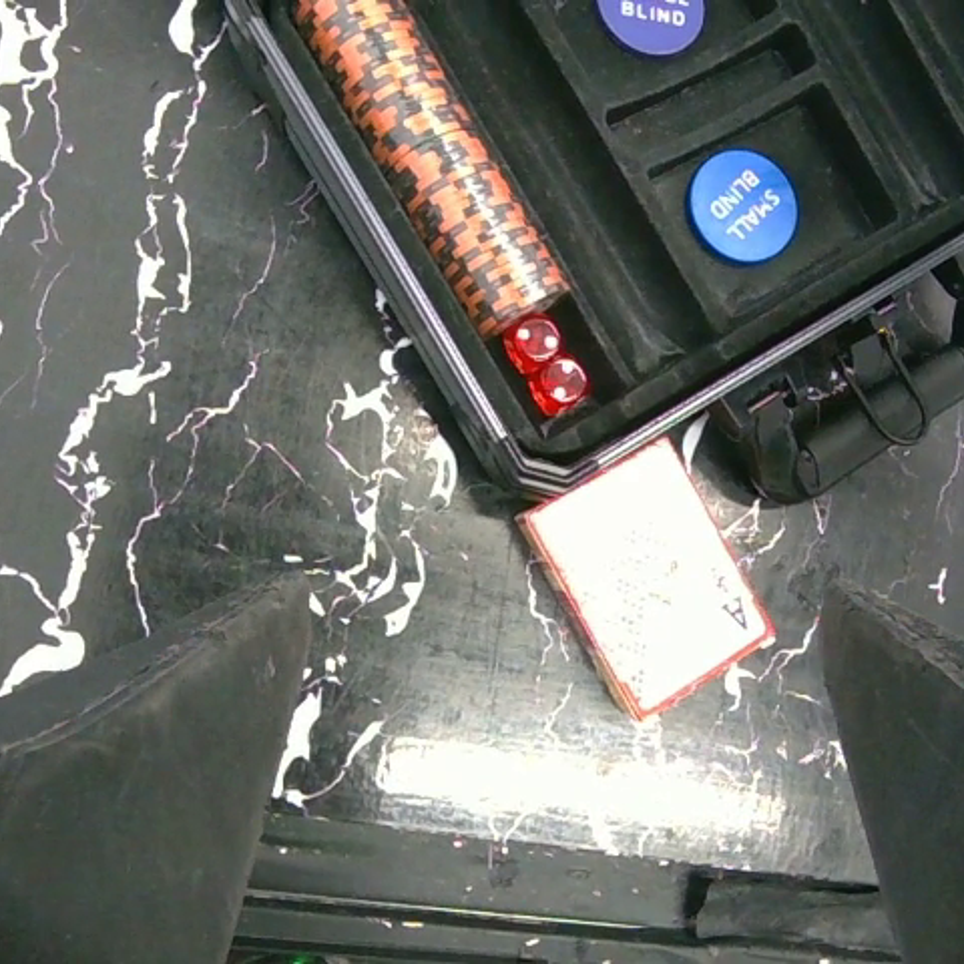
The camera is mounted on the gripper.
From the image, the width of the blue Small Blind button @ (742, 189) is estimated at 5 cm.
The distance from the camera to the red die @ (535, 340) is 32 cm.
